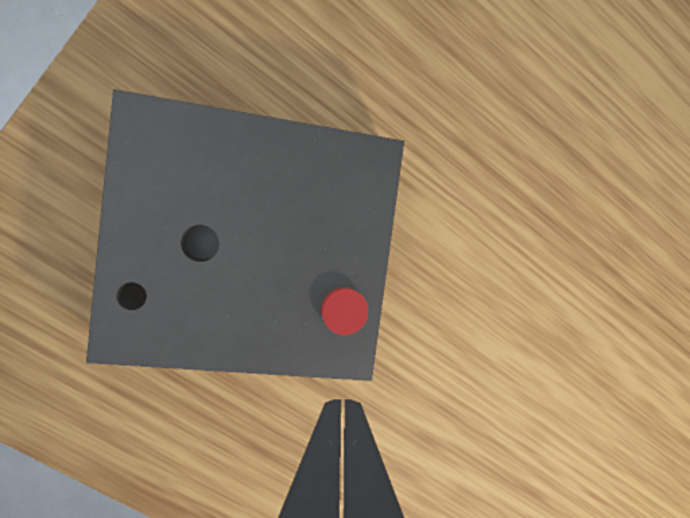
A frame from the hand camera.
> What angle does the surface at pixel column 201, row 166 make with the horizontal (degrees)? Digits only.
0
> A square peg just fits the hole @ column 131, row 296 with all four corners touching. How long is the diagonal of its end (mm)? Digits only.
18
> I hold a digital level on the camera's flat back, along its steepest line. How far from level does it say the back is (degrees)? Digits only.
12
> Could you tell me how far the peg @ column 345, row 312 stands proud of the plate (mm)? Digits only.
9
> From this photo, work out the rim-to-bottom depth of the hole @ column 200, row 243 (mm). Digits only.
25
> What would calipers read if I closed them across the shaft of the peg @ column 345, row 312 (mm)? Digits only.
32
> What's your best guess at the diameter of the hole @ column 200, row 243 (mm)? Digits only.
25
